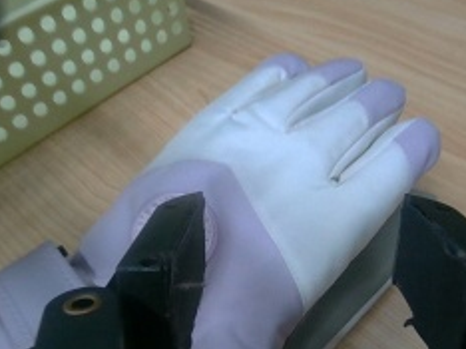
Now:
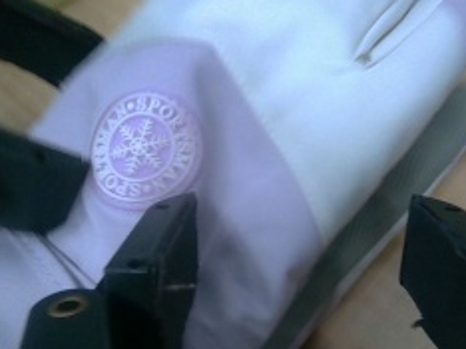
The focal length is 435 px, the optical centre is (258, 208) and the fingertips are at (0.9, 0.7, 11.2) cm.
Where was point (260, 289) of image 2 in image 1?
[257, 340]
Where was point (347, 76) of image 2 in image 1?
[323, 191]
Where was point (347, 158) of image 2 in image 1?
[322, 247]
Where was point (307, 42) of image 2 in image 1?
[296, 166]
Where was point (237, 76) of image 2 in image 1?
[246, 188]
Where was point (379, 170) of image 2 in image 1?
[346, 258]
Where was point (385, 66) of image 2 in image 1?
[351, 184]
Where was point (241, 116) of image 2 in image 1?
[248, 216]
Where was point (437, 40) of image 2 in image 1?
[388, 167]
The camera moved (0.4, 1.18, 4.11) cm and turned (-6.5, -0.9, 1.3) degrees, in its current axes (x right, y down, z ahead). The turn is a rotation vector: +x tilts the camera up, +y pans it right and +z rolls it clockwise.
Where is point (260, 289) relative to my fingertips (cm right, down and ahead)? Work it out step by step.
Match in image 1: (257, 340)
Lens distortion: small
Corrected for the turn = (257, 340) rotated by (6.5, 0.9, -1.3) degrees = (266, 288)
Parallax in x = 266 − 260 = 6 px, too small to triangulate
Depth ≈ 9.0 cm
Right of the camera = (x − centre x) × depth / focal length = (260 − 258) × 9.0 / 435 = 0.0 cm
Down from the camera = (y − centre y) × depth / focal length = (289 − 208) × 9.0 / 435 = 1.7 cm
From the fingertips = (right, down, depth) − fingertips = (0.0, 1.7, 9.0) − (0.9, 0.7, 11.2) = (-0.9, 1.0, -2.2) cm
If I closed now, would that point be between the fingertips? yes
